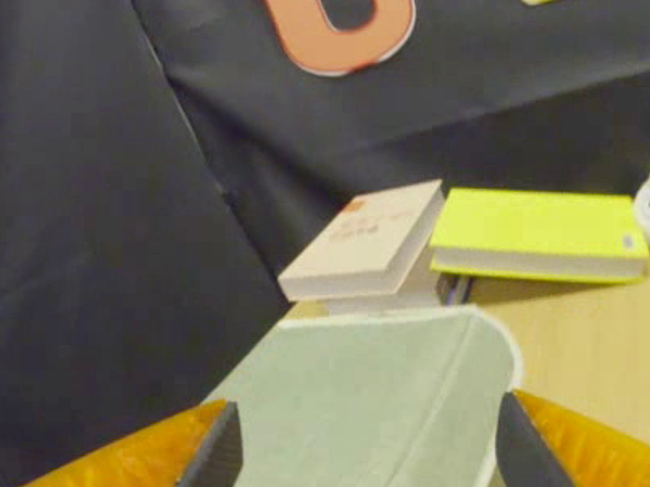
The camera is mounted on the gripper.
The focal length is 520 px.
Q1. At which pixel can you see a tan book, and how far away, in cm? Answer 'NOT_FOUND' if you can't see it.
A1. 368,244, 64.1 cm

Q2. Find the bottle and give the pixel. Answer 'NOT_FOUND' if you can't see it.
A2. NOT_FOUND

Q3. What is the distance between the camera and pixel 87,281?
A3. roughly 92.7 cm

